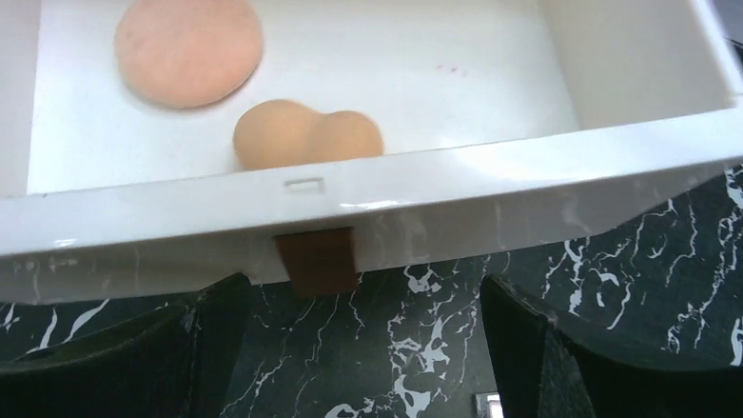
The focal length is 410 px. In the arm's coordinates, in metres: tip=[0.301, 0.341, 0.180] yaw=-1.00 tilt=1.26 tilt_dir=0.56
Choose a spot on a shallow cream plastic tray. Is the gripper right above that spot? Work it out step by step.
Shallow cream plastic tray: pixel (563, 109)
Going straight down, the gripper lands at: (362, 281)
Gap right in the image ≈ 0.098 m
Gap up in the image ≈ 0.092 m
Image right, in the arm's axes = (cos(yaw), sin(yaw)) = (cos(-1.00), sin(-1.00)) = (0.540, -0.841)
Image up, in the arm's axes = (-sin(yaw), cos(yaw)) = (0.841, 0.540)
Move = gap right * image right + gap up * image up = 0.098 * (0.540, -0.841) + 0.092 * (0.841, 0.540) = (0.130, -0.033) m
Target = tip + move = (0.301, 0.341) + (0.130, -0.033) = (0.431, 0.308) m
Length of the move = sqrt(0.130^2 + (-0.033)^2) = 0.134 m
Lined up (within 0.02 m)? 0.134 >= 0.02, so no
